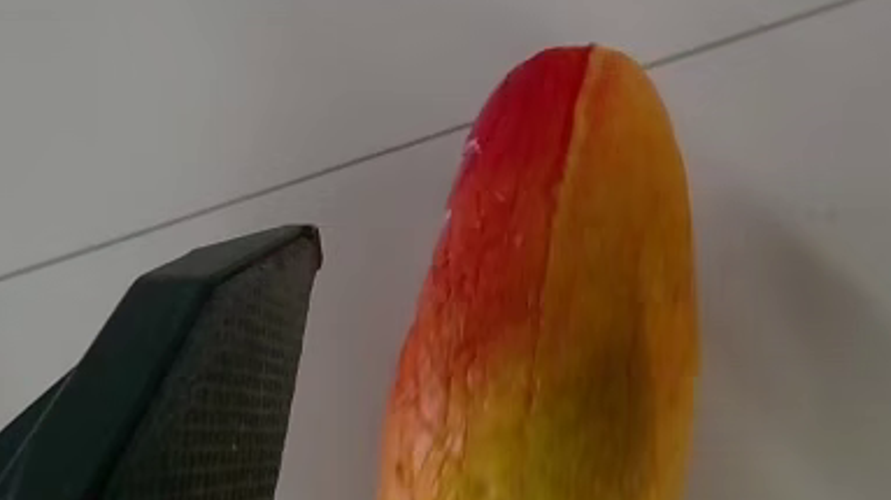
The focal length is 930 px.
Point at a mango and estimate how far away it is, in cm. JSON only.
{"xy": [540, 398], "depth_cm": 12.2}
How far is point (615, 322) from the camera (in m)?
0.13
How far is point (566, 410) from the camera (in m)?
0.12
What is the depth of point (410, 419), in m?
0.13
